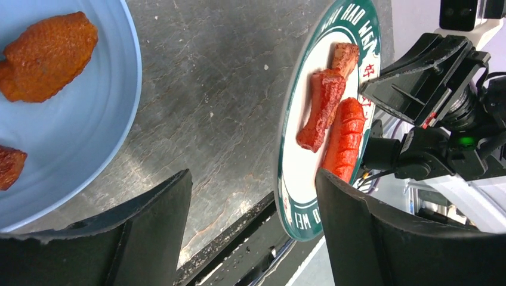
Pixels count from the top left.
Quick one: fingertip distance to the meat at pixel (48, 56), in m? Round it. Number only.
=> 0.14
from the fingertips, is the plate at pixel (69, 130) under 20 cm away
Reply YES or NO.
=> YES
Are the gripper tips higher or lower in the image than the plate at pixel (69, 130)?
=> lower
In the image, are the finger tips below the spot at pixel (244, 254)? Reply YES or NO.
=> NO
